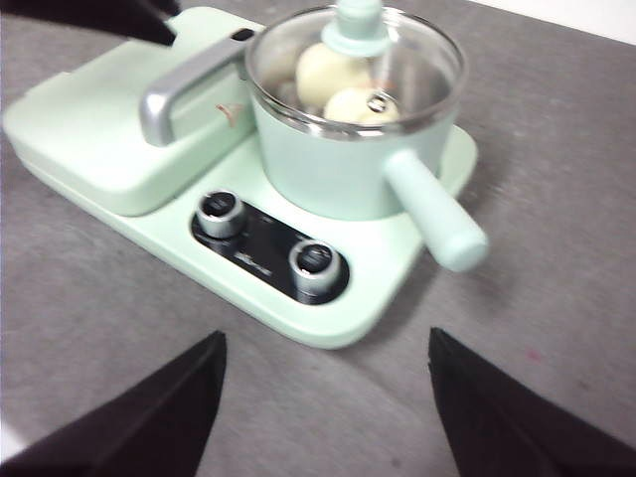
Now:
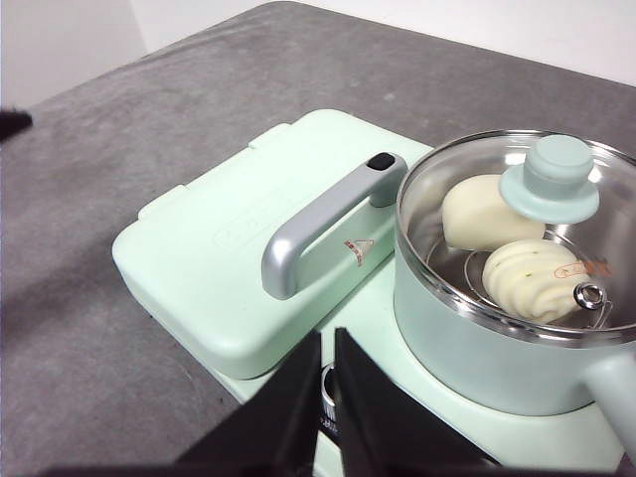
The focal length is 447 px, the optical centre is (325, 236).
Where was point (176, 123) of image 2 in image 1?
[61, 34]
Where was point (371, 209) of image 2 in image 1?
[239, 81]
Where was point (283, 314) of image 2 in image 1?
[163, 159]
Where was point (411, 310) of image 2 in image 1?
[267, 146]
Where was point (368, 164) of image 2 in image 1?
[232, 37]
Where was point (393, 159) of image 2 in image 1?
[252, 32]
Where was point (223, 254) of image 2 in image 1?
[107, 120]
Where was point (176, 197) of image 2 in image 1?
[60, 81]
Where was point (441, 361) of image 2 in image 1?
[292, 184]
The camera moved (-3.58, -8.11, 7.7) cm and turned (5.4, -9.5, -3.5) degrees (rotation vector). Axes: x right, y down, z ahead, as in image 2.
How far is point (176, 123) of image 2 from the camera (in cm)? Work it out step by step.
Match in image 1: (61, 34)
Lens distortion: small
With the camera's turn undone = (61, 34) rotated by (-5.4, 9.5, 3.5) degrees = (170, 84)
Disparity in y = 84 - 123 = -39 px
Pixels from centre = 84 - 236 = -152 px
Depth = (focal length · move down - pixels from centre · move ahead) / disparity = (447 · (-8.11) - (-152) · 7.7) / (-39) = (-3625.17 - (-1170.4)) / (-39) = -2454.77 / (-39) = 62.9 cm
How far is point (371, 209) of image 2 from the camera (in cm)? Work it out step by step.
Match in image 1: (239, 81)
Lens distortion: small
With the camera's turn undone = (239, 81) rotated by (-5.4, 9.5, 3.5) degrees = (323, 126)
Disparity in y = 126 - 209 = -83 px
Pixels from centre = 126 - 236 = -110 px
Depth = (focal length · move down - pixels from centre · move ahead) / disparity = (447 · (-8.11) - (-110) · 7.7) / (-83) = (-3625.17 - (-847)) / (-83) = -2778.17 / (-83) = 33.5 cm
